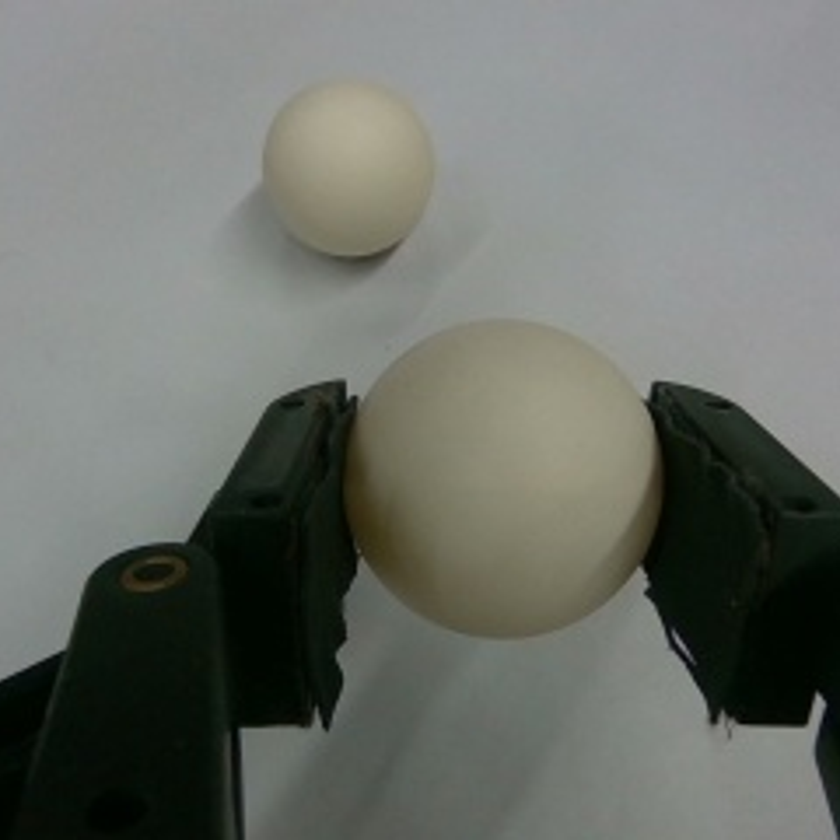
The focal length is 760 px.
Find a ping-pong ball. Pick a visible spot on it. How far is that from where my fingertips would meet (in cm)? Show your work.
Where the fingertips would meet: at (491, 470), depth ≈ 11.4 cm
Ping-pong ball: at (502, 456), depth ≈ 7.3 cm
Forward = object depth − fingertip depth = 7.3 − 11.4 = -4.1 cm
Right of the fingertips ≈ -0.2 cm
Down from the fingertips ≈ -0.4 cm
Total distance = √(forward² + right² + down²) = √((-4.1)² + (-0.2)² + (-0.4)²) = 4.1 cm
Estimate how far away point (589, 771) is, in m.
0.147
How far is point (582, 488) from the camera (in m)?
0.073
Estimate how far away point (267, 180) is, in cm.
17.3
